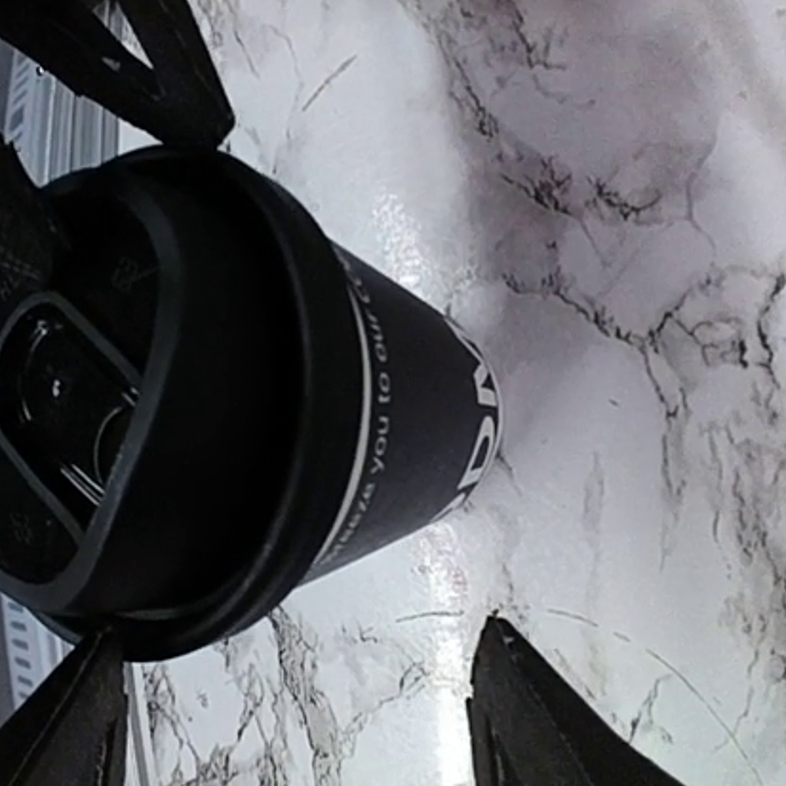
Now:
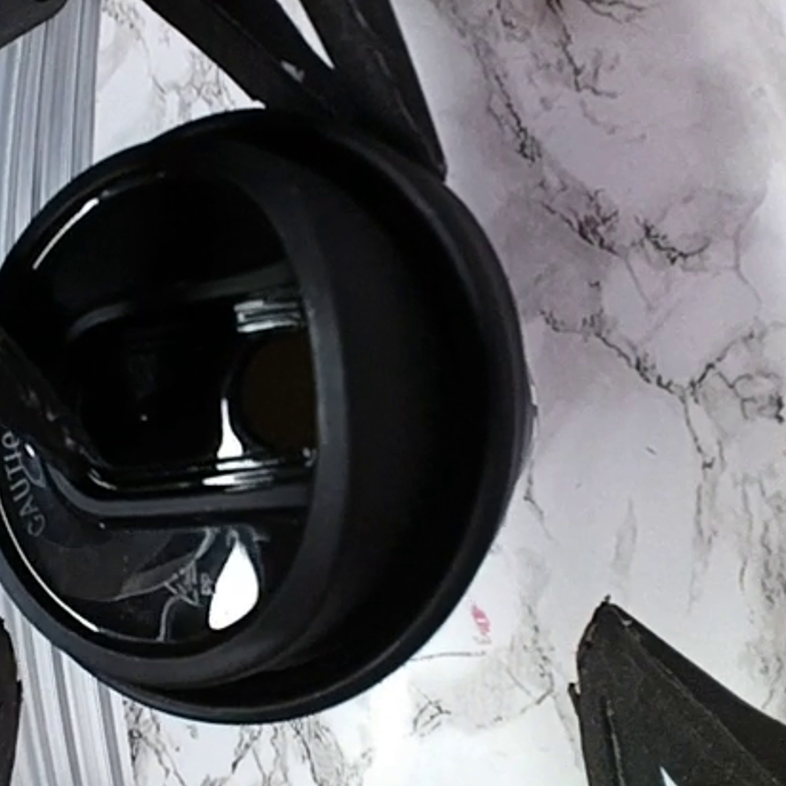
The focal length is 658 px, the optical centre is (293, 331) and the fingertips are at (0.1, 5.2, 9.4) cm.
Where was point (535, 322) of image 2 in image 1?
[498, 286]
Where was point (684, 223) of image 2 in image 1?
[635, 179]
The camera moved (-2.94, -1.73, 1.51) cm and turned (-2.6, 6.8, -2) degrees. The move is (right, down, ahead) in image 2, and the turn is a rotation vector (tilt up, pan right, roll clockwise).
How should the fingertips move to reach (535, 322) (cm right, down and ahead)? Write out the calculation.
In image 1: (498, 286)
Lens distortion: small
Without the rotation = (498, 286) rotated by (2.6, -6.8, 2) degrees = (418, 263)
Disparity in x = 418 - 535 = -117 px
Pixels from centre = 418 - 293 = 125 px
Depth = (focal length × move right - pixels from centre × move ahead) / disparity = (658 × (-2.94) - 125 × 1.51) / (-117) = (-1934.52 - 188.75) / (-117) = -2123.27 / (-117) = 18.1 cm
Right of the camera ≈ 7.0 cm
Down from the camera ≈ -0.2 cm
Offset = (right, down, depth) - fingertips = (7.0, -0.2, 18.1) - (0.1, 5.2, 9.4) = (6.9, -5.4, 8.7) cm
Between the fingers? no
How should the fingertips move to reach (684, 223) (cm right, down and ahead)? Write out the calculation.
In image 1: (635, 179)
Lens distortion: too large to triangulate
Depth ≈ 15.5 cm
Right of the camera ≈ 10.6 cm
Down from the camera ≈ -2.9 cm
Offset = (right, down, depth) - fingertips = (10.6, -2.9, 15.5) - (0.1, 5.2, 9.4) = (10.5, -8.1, 6.1) cm
Between the fingers? no
